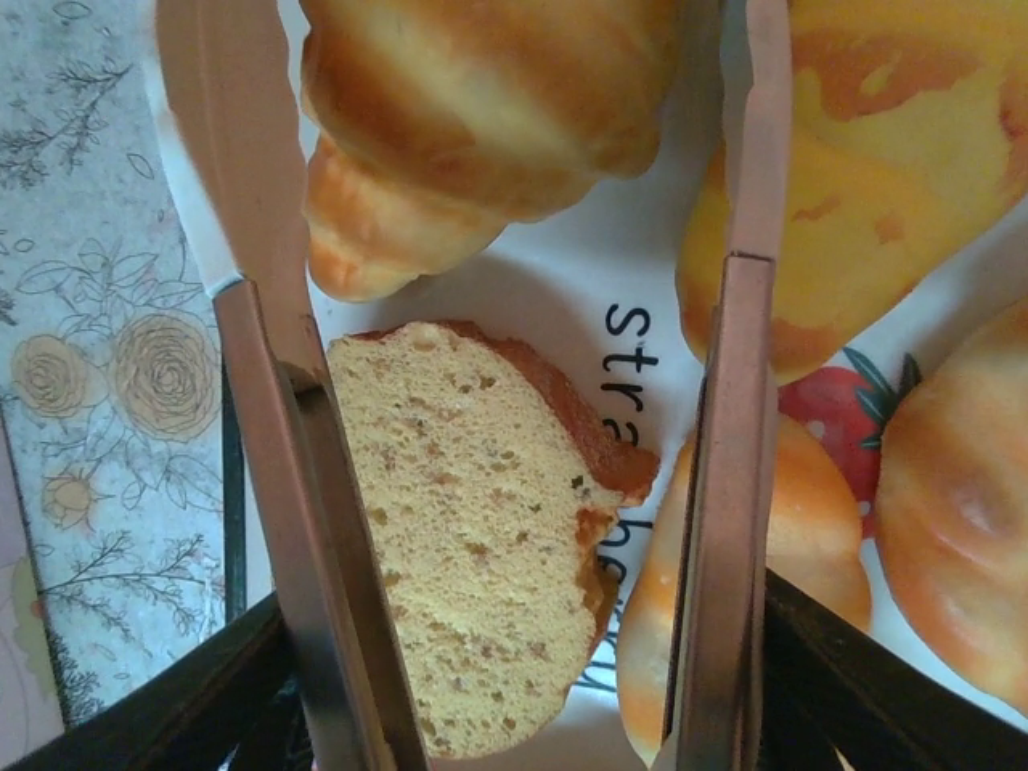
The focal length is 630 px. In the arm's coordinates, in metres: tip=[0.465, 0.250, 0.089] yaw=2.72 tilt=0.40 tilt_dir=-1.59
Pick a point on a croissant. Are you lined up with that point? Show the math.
Croissant: pixel (466, 113)
Where the gripper would land: (561, 508)
Offset right in the image ≈ -0.014 m
Offset up in the image ≈ 0.079 m
Image right, in the arm's axes = (cos(yaw), sin(yaw)) = (cos(2.72), sin(2.72)) = (-0.912, 0.409)
Image up, in the arm's axes = (-sin(yaw), cos(yaw)) = (-0.409, -0.912)
Move = offset right × image right + offset up × image up = -0.014 × (-0.912, 0.409) + 0.079 × (-0.409, -0.912) = (-0.020, -0.078) m
New position = tip + move = (0.465, 0.250) + (-0.020, -0.078) = (0.445, 0.172) m
Distance to move = √((-0.020)² + (-0.078)²) = 0.081 m
Lined up (within 0.02 m)? 0.081 ≥ 0.02, so no
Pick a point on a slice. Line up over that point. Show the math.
Slice: pixel (466, 548)
Where the gripper would land: (561, 508)
Offset right in the image ≈ -0.023 m
Offset up in the image ≈ -0.012 m
Image right, in the arm's axes = (cos(yaw), sin(yaw)) = (cos(2.72), sin(2.72)) = (-0.912, 0.409)
Image up, in the arm's axes = (-sin(yaw), cos(yaw)) = (-0.409, -0.912)
Move = offset right × image right + offset up × image up = -0.023 × (-0.912, 0.409) + (-0.012) × (-0.409, -0.912) = (0.026, 0.002) m
New position = tip + move = (0.465, 0.250) + (0.026, 0.002) = (0.491, 0.252) m
Distance to move = √(0.026² + 0.002²) = 0.026 m
Already lined up (within 0.02 m)? 0.026 ≥ 0.02, so no
